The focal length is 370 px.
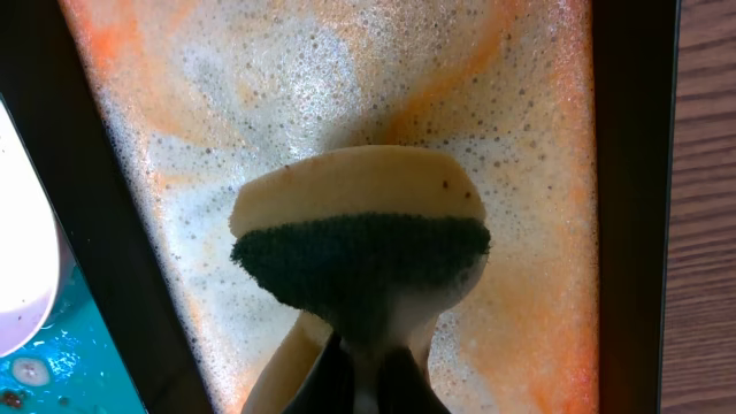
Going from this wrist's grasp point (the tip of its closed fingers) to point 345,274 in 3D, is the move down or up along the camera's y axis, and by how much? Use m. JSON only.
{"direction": "up", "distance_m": 0.020}

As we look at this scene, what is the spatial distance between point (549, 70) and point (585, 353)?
12.1 cm

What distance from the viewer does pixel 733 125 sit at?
14.1 centimetres

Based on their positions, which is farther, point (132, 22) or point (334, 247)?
point (132, 22)

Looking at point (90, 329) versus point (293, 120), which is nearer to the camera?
point (293, 120)

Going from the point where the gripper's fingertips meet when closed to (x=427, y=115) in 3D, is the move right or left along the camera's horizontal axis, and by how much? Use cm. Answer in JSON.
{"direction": "right", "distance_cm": 2.3}

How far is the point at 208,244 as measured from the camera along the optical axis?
15.6 centimetres

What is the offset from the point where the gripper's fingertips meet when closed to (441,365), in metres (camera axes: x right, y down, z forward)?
(0.035, 0.037, 0.073)

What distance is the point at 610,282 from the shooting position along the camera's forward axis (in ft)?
0.478

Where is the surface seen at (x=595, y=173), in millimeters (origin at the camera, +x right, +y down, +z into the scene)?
(86, -12, 138)

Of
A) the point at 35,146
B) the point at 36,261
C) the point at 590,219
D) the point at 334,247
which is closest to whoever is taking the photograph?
the point at 334,247

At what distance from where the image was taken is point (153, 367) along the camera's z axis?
0.479ft

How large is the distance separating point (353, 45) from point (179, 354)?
14.7 centimetres

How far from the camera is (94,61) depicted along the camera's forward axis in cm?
13.5

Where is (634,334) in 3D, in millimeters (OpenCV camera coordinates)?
(103, 49, 141)

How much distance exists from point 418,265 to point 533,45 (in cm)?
9.4

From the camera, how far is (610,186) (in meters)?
0.135

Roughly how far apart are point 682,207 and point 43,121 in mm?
240

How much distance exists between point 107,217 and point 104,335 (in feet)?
0.261

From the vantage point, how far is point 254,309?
6.46 inches

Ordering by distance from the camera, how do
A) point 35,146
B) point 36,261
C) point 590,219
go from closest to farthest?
1. point 35,146
2. point 590,219
3. point 36,261

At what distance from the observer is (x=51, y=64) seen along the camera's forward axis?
0.420 feet

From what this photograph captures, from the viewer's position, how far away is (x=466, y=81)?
132 mm

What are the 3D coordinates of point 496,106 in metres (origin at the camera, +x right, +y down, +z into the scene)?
(0.047, -0.036, 0.134)

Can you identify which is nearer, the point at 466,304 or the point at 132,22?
the point at 132,22

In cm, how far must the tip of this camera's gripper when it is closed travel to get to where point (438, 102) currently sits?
8.7

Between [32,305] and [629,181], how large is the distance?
262 millimetres
